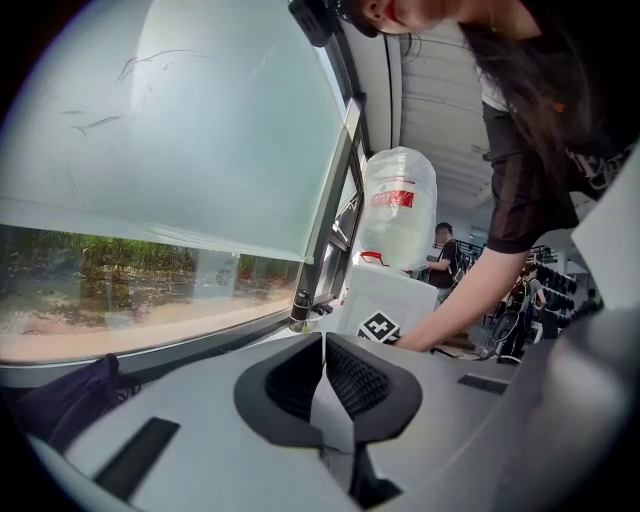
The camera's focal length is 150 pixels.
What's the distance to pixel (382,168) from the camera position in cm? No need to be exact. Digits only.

51

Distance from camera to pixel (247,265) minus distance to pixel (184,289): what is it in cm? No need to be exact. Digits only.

26

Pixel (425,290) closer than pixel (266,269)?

Yes.

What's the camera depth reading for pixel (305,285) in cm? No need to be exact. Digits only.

104

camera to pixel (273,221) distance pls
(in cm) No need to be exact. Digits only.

70

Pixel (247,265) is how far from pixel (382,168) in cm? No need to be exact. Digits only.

74

